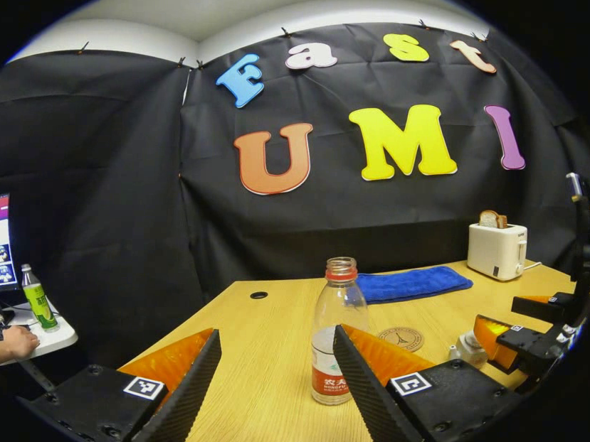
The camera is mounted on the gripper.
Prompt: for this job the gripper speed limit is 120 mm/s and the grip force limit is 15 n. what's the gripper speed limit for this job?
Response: 120 mm/s

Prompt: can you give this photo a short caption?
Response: robot gripper at a bottle on a table

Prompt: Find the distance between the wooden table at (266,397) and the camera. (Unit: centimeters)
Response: 20.6 cm

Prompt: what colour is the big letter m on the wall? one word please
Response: yellow

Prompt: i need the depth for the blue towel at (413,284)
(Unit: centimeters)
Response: 49.5 cm

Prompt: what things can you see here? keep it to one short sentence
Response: there's a plastic bottle, a folded cloth, a toaster with bread, a round coaster, gripper fingers and colourful letters on a black curtain.

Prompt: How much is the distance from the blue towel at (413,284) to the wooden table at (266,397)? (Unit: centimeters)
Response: 44.7 cm

